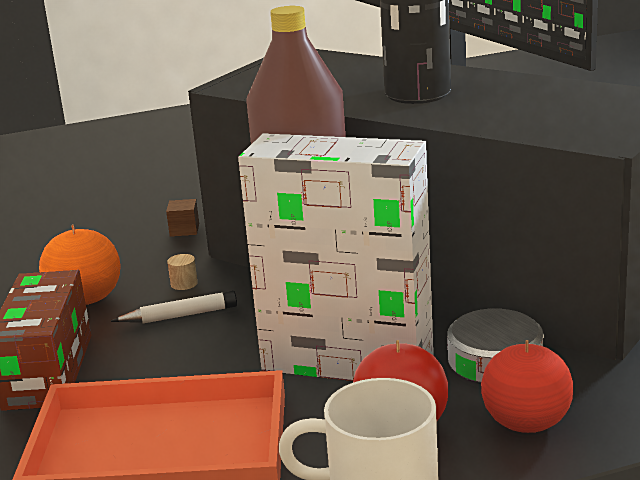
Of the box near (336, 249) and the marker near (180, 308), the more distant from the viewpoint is the marker.
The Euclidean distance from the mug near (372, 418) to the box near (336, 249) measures 15.5 centimeters.
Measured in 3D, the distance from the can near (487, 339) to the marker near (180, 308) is 32.3 centimeters.
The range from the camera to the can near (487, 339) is 100.6 centimeters.
